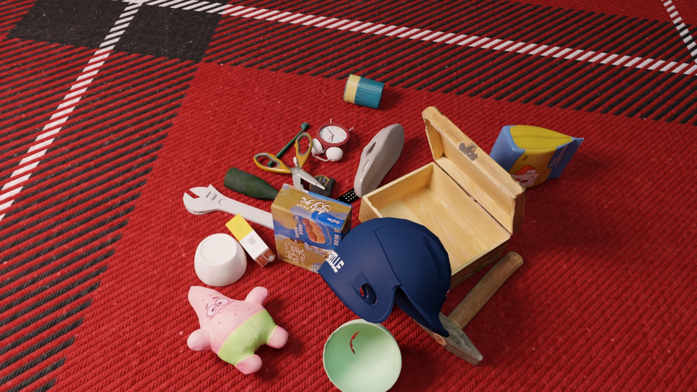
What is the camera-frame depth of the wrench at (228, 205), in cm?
120.8
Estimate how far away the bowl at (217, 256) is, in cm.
110.0
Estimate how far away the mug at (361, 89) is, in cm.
148.4
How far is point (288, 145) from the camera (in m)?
1.354
